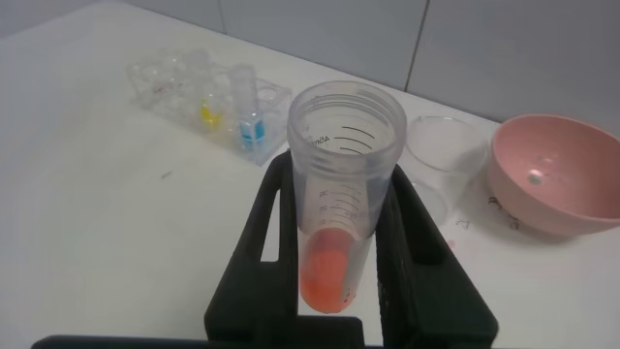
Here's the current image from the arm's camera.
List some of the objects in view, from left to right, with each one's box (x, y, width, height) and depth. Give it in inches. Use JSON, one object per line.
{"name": "test tube with blue liquid", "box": [228, 65, 36, 86], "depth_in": 14.2}
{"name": "pink bowl", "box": [489, 114, 131, 122], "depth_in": 15.1}

